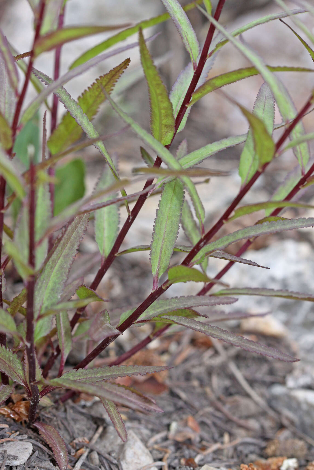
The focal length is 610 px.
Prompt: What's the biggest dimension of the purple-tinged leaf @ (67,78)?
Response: 9 centimetres

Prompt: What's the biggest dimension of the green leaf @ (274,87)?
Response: 10 centimetres

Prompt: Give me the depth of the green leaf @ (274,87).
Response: 34 centimetres

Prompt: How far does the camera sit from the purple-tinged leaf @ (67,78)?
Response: 35 centimetres

